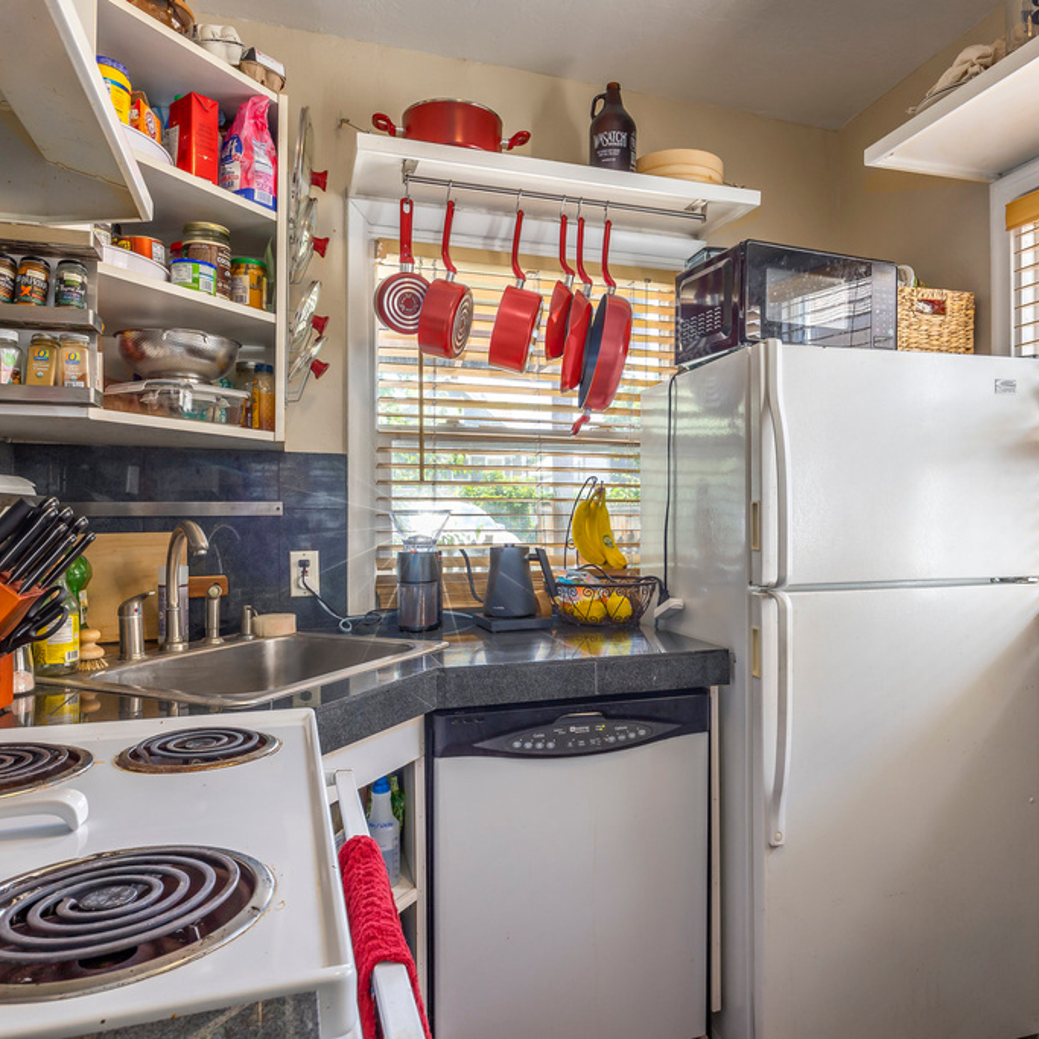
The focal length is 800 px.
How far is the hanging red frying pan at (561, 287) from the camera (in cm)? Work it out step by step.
Edge pixels: (564, 203), (545, 357)
True size across the view: about 40.2 cm
Size in pixels = sqrt((564 - 545)^2 + (357 - 203)^2) = 155 px
Depth = focal length * true size / size in pixels = 800 * 40.2 / 155 = 207.5 cm
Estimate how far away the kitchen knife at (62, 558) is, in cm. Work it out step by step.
Edge pixels: (29, 590), (95, 533)
True size across the view: about 14.1 cm
Size in pixels = sqrt((95 - 29)^2 + (590 - 533)^2) = 87 px
Depth = focal length * true size / size in pixels = 800 * 14.1 / 87 = 129.7 cm
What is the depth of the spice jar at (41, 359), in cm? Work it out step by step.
Edge pixels: (43, 332), (41, 385)
True size across the view: about 8.9 cm
Size in pixels = sqrt((43 - 41)^2 + (385 - 332)^2) = 53 px
Depth = focal length * true size / size in pixels = 800 * 8.9 / 53 = 134.3 cm
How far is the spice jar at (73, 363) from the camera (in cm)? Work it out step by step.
Edge pixels: (74, 332), (76, 387)
True size across the view: about 9.2 cm
Size in pixels = sqrt((76 - 74)^2 + (387 - 332)^2) = 55 px
Depth = focal length * true size / size in pixels = 800 * 9.2 / 55 = 133.8 cm
